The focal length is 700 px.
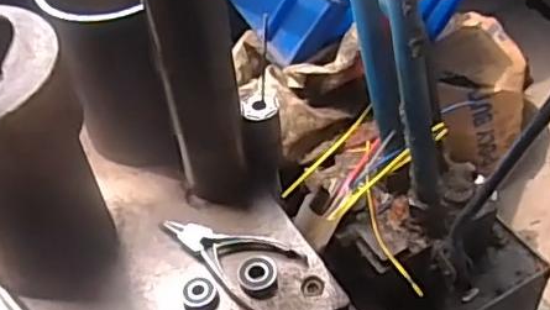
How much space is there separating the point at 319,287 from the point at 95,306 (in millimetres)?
199

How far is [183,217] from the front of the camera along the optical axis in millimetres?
668

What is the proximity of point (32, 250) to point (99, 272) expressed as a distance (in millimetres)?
68

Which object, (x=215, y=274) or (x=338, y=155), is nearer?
(x=215, y=274)

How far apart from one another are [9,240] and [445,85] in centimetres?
77.7

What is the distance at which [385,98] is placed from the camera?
0.70 m

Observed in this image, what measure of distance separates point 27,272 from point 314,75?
417 mm

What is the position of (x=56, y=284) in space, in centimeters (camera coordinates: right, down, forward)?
(-19.2, 11.4, 62.2)

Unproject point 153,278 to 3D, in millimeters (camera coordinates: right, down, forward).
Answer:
(-108, 110, 630)

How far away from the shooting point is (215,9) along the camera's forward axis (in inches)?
21.31

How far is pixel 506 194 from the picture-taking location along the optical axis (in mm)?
1224

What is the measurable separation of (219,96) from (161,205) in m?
0.14

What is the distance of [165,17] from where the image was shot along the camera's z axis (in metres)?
0.54

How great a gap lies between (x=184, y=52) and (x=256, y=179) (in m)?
0.17

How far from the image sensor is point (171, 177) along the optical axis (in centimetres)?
70.9

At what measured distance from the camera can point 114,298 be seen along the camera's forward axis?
62.7 cm

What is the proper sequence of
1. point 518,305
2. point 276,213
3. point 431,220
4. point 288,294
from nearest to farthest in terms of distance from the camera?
point 288,294, point 276,213, point 431,220, point 518,305

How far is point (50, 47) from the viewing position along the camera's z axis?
0.51 meters

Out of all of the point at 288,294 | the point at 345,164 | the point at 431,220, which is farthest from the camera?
the point at 345,164

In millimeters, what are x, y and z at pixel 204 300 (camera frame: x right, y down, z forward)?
(-60, 125, 602)

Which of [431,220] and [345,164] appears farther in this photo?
[345,164]

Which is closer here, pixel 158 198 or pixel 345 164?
pixel 158 198

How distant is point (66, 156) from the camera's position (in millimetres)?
557
